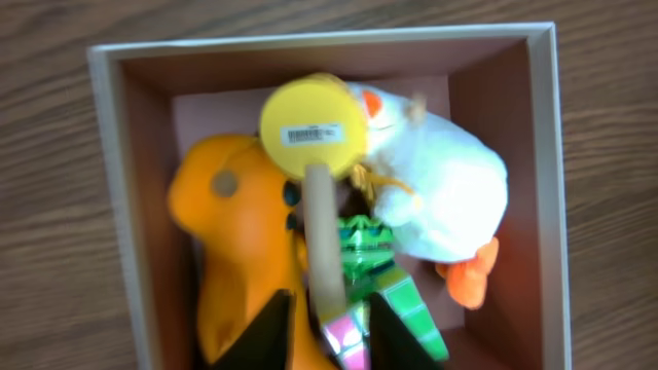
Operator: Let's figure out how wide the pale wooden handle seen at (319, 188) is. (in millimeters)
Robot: It measures about 16mm.
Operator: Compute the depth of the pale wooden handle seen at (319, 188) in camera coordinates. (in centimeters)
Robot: I'd say 16.4cm.
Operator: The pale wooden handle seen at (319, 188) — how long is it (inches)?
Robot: Around 3.0in, longest side.
